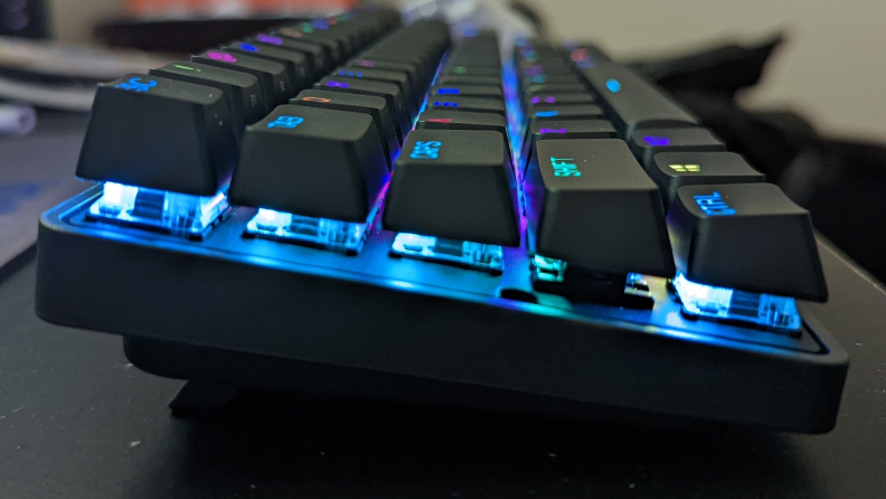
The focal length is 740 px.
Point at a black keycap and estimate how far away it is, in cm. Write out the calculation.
Position in the image: (746, 241)
Endpoints: (670, 210), (823, 275)
Apparent span = sqrt((823 - 670)**2 + (275 - 210)**2) = 166 px
Physical span ~ 2.0 cm
Distance from the camera = focal length * physical span / apparent span = 740 * 2.0 / 166 = 8.9 cm
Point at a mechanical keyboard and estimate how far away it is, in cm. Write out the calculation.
Position in the image: (440, 232)
Endpoints: (82, 176), (826, 288)
Apparent span = sqrt((826 - 82)**2 + (288 - 176)**2) = 752 px
Physical span ~ 9.3 cm
Distance from the camera = focal length * physical span / apparent span = 740 * 9.3 / 752 = 9.2 cm
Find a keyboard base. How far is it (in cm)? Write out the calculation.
Position in the image: (417, 328)
Endpoints: (43, 272), (842, 384)
Apparent span = sqrt((842 - 43)**2 + (384 - 272)**2) = 807 px
Physical span ~ 9.7 cm
Distance from the camera = focal length * physical span / apparent span = 740 * 9.7 / 807 = 8.9 cm
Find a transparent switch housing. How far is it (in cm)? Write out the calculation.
Position in the image: (159, 209)
Endpoints: (90, 206), (222, 215)
Apparent span = sqrt((222 - 90)**2 + (215 - 206)**2) = 132 px
Physical span ~ 1.6 cm
Distance from the camera = focal length * physical span / apparent span = 740 * 1.6 / 132 = 9.0 cm
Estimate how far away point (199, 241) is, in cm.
9.0
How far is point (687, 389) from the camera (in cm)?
8.9
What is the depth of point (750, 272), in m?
0.09
